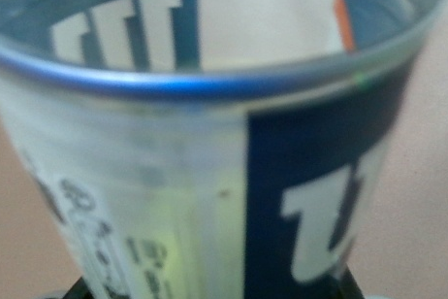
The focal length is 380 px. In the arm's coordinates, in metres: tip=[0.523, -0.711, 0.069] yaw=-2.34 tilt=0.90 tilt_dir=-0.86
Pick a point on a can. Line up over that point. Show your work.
Can: pixel (223, 141)
Spot straight below the gripper: (222, 277)
Gap right in the picture: about -0.005 m
Gap up in the picture: about -0.015 m (as if seen from straight overhead; perspective puts the point's pixel above the landing spot)
Picture right, in the arm's axes = (cos(yaw), sin(yaw)) = (cos(-2.34), sin(-2.34)) = (-0.696, -0.718)
Picture up, in the arm's axes = (-sin(yaw), cos(yaw)) = (0.718, -0.696)
Move = gap right * picture right + gap up * picture up = -0.005 * (-0.696, -0.718) + (-0.015) * (0.718, -0.696) = (-0.007, 0.014) m
Goal = tip + move = (0.523, -0.711) + (-0.007, 0.014) = (0.516, -0.697) m
Distance to move = sqrt((-0.007)^2 + 0.014^2) = 0.016 m
Lined up before the move (within 0.02 m)? 0.016 < 0.02, so yes
